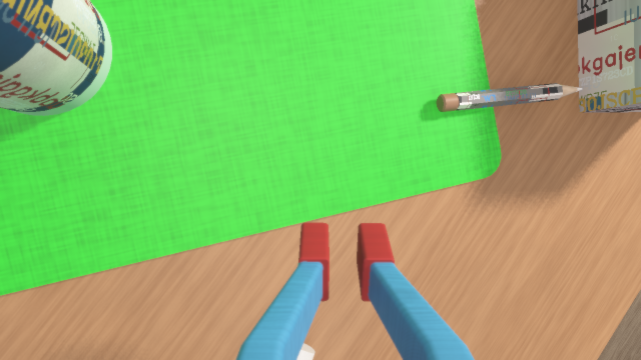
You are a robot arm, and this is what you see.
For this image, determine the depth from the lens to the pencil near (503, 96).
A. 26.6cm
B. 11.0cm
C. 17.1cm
A.
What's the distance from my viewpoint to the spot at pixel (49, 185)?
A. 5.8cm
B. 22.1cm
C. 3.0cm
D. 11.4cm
B.
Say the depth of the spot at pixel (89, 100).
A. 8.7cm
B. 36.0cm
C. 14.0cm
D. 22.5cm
D.
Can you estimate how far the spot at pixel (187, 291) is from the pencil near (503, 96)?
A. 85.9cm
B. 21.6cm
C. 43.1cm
B.
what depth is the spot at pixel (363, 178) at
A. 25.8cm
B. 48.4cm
A.
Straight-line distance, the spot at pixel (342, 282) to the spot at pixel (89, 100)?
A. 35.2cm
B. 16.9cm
B.
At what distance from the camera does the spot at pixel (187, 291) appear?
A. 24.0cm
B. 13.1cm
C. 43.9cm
A.
